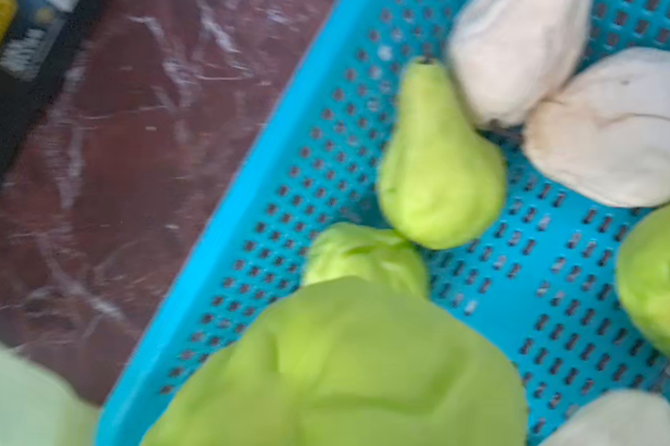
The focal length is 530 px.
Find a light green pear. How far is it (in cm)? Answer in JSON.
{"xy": [444, 166], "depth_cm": 26.7}
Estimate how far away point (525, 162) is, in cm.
31.2
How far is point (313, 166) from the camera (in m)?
0.277
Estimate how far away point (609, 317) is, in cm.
28.8
